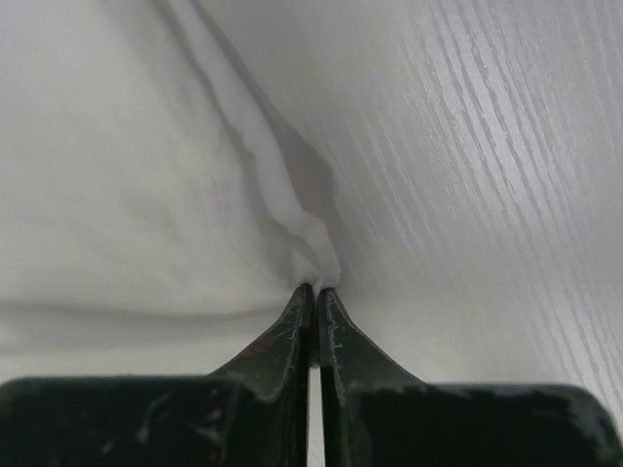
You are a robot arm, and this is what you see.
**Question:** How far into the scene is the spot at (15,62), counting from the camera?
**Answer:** ~135 mm

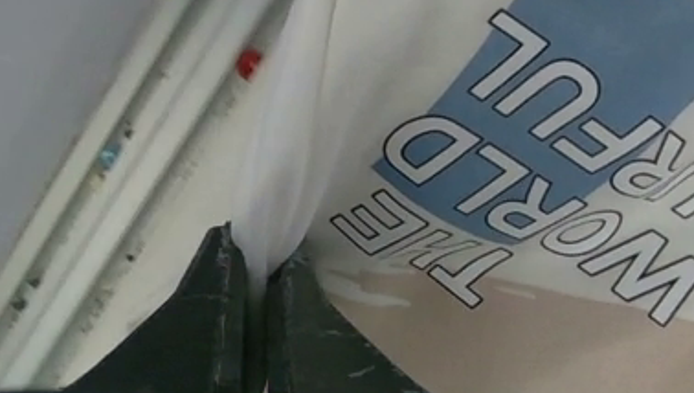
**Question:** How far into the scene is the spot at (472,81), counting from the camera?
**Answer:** ~142 mm

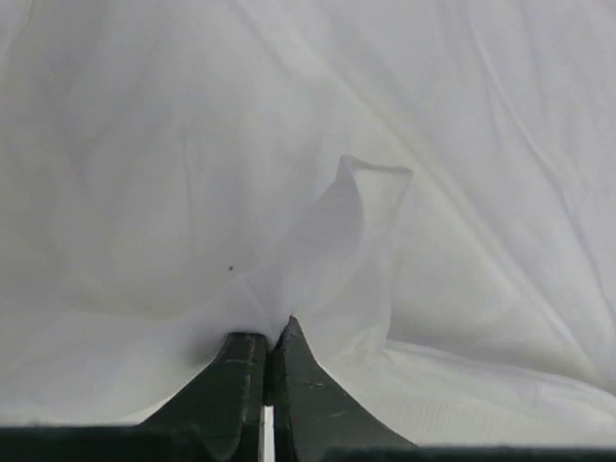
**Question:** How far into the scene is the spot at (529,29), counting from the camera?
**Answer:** ~371 mm

